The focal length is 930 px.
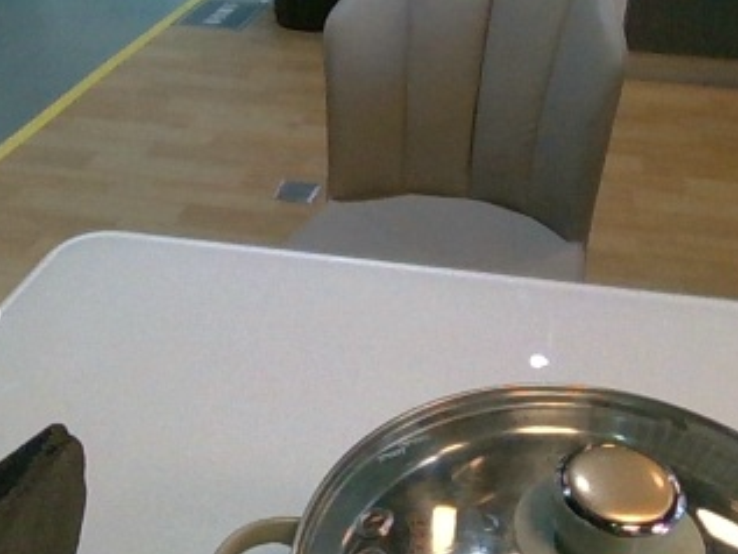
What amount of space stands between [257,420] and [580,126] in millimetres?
907

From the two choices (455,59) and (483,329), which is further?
(455,59)

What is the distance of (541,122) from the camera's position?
4.875 ft

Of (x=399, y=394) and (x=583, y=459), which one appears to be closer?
(x=583, y=459)

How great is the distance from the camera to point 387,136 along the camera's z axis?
1.568 m

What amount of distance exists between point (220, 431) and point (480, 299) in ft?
0.856

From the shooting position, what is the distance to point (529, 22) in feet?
4.789

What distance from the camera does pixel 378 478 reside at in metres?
0.411

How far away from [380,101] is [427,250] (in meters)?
0.268

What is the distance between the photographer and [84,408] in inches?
26.09

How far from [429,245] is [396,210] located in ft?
0.417

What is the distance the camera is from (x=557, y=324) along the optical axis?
763 mm

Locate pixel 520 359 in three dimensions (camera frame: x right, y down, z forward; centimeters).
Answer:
(11.7, 6.4, 72.2)

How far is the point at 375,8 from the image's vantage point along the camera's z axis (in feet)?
4.832

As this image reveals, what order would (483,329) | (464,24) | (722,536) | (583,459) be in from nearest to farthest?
(583,459) → (722,536) → (483,329) → (464,24)

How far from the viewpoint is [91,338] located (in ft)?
2.406

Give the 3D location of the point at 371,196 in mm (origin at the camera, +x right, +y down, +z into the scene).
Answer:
(4, -139, 1611)

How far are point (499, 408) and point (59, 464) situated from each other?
1.206 ft

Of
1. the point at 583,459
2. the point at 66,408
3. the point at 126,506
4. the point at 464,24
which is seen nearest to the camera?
the point at 583,459

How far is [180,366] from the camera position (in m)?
0.704

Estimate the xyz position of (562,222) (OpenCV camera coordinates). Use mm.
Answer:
(308, -87, 1483)

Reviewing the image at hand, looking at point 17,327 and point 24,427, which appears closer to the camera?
point 24,427

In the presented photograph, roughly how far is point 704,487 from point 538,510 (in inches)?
4.87
